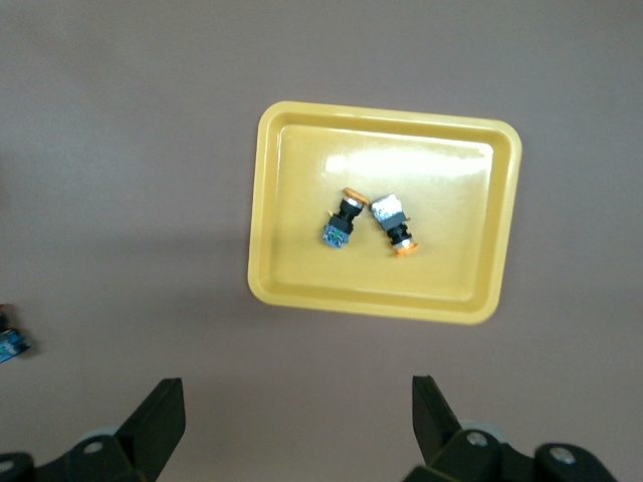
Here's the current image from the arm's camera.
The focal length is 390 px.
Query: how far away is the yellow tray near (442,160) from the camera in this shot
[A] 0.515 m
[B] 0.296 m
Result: A
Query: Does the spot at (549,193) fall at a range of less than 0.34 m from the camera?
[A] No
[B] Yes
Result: A
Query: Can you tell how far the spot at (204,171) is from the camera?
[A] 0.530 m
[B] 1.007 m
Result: A
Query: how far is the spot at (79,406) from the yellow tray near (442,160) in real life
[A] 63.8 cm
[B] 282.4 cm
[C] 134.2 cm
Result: A
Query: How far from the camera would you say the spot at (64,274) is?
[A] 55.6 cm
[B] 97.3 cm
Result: A
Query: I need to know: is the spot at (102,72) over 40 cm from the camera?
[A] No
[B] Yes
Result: B
